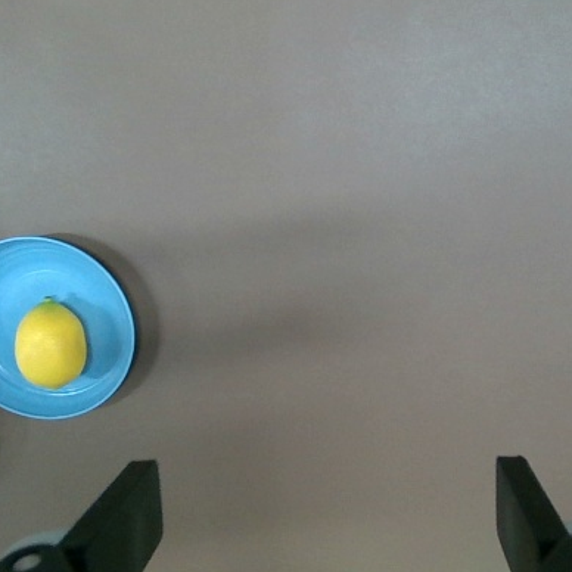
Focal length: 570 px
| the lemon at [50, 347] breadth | 7.8 centimeters. |
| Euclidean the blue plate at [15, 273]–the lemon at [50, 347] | 10.1 centimeters. |
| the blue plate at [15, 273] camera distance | 59.9 centimeters. |
